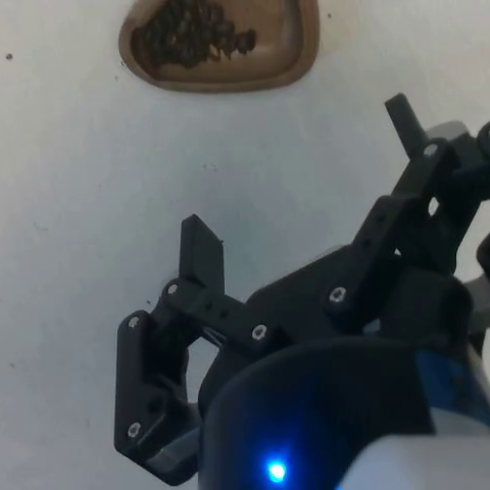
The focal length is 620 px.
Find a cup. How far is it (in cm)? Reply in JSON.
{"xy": [289, 51], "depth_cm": 30.2}
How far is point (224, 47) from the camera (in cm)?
31.0
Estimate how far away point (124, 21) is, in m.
0.29
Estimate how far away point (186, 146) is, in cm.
35.5
